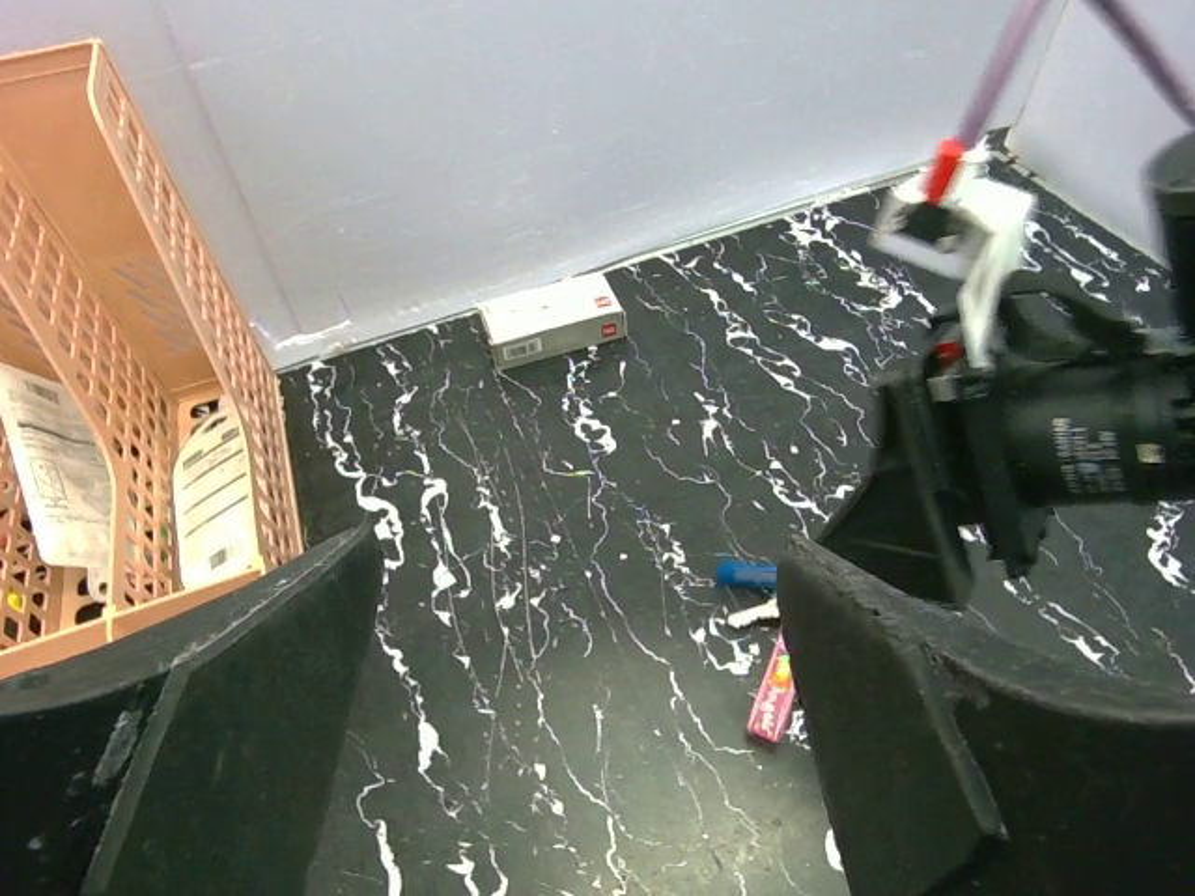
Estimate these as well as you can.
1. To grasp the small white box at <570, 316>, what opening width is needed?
Just about 5.9 cm.
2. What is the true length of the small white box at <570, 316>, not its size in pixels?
About 11.1 cm, I think.
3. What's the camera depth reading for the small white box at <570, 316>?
Roughly 60.1 cm from the viewpoint.
